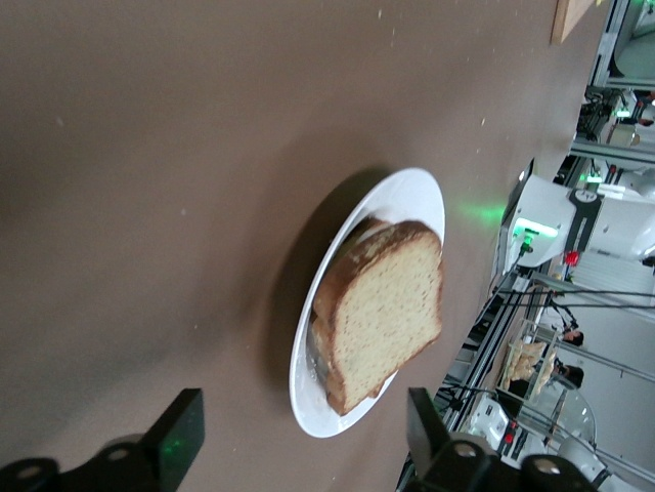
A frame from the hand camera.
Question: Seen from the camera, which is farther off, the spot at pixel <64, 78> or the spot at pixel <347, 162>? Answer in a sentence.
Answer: The spot at pixel <347, 162> lies farther out.

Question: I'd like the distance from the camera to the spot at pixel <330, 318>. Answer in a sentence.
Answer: That's 10in.

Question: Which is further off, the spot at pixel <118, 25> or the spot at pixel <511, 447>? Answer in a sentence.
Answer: That would be the spot at pixel <511, 447>.

